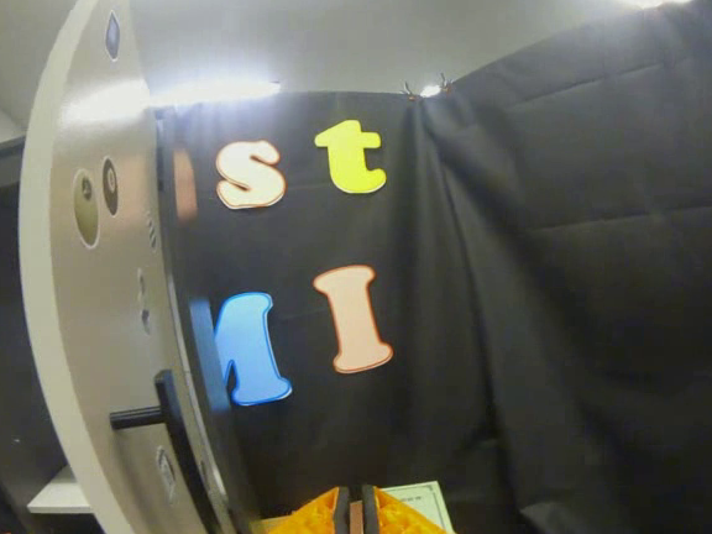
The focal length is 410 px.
So which is further, the point at <336, 268> or the point at <105, 407>?
(A) the point at <105, 407>
(B) the point at <336, 268>
B
Is the point at <351, 197> farther from the camera than the point at <106, 271>, or is it the other way around?
(A) the point at <351, 197>
(B) the point at <106, 271>
A
what depth is the point at <152, 209> at
(A) 75 cm
(B) 41 cm
B
